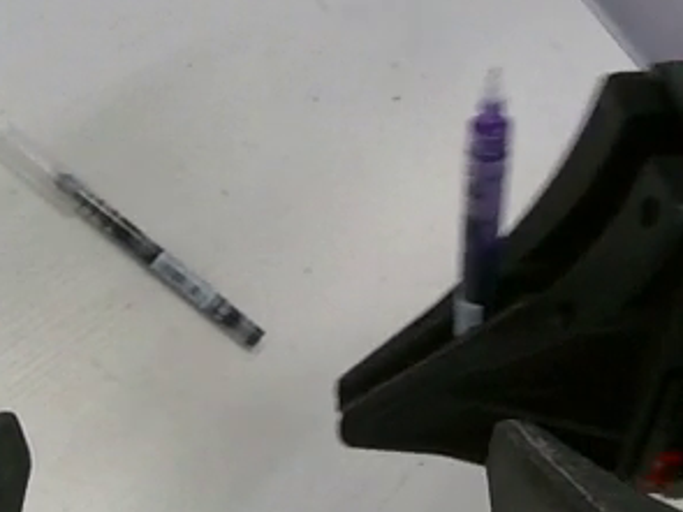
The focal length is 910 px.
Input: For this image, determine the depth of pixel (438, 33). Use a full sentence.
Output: Pixel (438, 33) lies at roughly 54.4cm from the camera.
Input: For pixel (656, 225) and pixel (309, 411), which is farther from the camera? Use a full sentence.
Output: In this photo, of pixel (656, 225) and pixel (309, 411), the more distant one is pixel (309, 411).
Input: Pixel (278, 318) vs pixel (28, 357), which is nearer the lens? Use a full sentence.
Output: Comparing pixel (278, 318) with pixel (28, 357), the nearer to the camera is pixel (28, 357).
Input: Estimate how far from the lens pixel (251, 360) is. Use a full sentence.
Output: The camera is separated from pixel (251, 360) by 40.5cm.
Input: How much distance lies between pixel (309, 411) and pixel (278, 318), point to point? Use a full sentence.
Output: The straight-line distance between pixel (309, 411) and pixel (278, 318) is 4.5cm.
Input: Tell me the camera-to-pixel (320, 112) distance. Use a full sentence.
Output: Seen from the camera, pixel (320, 112) lies at a depth of 47.9cm.
